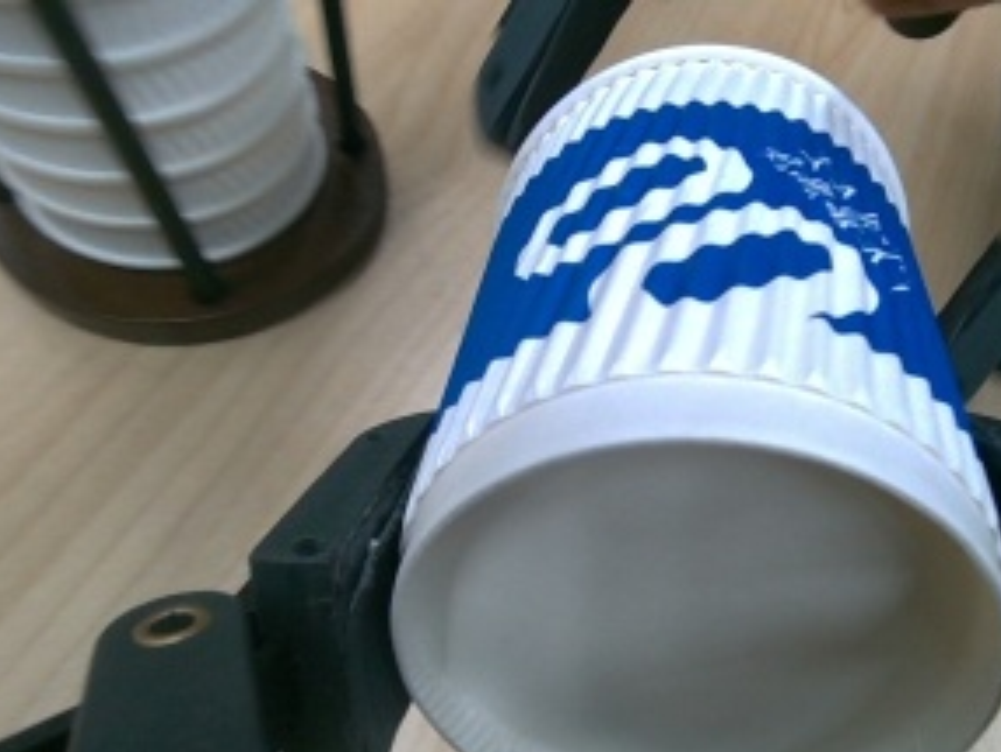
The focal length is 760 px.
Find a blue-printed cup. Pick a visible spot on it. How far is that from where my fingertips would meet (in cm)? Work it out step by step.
Where the fingertips would meet: pixel (682, 462), depth ≈ 11.2 cm
Blue-printed cup: pixel (701, 617), depth ≈ 7.1 cm
Ahead = object depth − fingertip depth = 7.1 − 11.2 = -4.1 cm
Right of the fingertips ≈ -0.2 cm
Down from the fingertips ≈ 1.2 cm
Distance = √(ahead² + right² + down²) = √((-4.1)² + (-0.2)² + 1.2²) = 4.3 cm
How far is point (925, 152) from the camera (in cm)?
28.3
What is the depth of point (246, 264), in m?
0.201
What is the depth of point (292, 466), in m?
0.188
